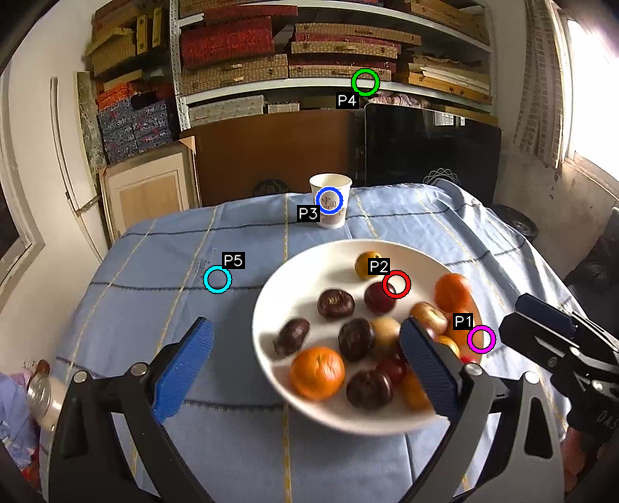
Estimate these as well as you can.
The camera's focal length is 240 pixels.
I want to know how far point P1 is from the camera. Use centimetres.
Maybe 19.0 cm.
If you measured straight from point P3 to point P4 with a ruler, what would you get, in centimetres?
Estimated: 101.5 cm.
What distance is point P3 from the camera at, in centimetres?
I'd say 38.9 cm.
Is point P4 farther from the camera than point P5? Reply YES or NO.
YES.
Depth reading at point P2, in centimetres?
Roughly 30.2 cm.
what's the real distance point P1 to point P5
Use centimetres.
Approximately 35.2 cm.
